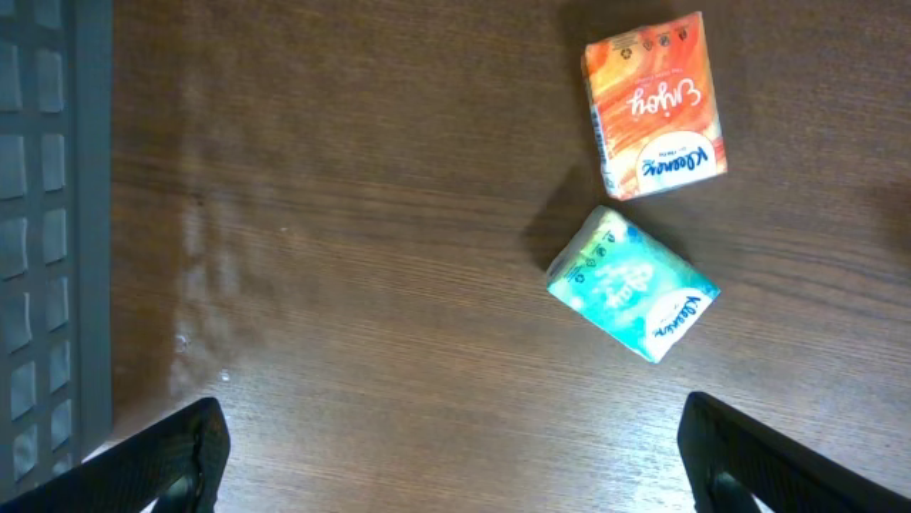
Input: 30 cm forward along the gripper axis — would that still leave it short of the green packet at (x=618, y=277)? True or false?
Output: False
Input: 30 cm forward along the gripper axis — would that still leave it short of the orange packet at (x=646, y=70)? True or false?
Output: False
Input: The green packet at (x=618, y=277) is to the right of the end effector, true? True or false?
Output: True
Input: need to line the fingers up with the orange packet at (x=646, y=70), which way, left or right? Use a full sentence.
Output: Compared with the jaws, the orange packet at (x=646, y=70) is off to the right.
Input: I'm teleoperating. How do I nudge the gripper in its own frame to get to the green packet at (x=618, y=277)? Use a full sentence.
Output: In the end effector's own frame, reaching the green packet at (x=618, y=277) takes a move of 8.2 cm to the right, 4.0 cm down and 13.6 cm forward.
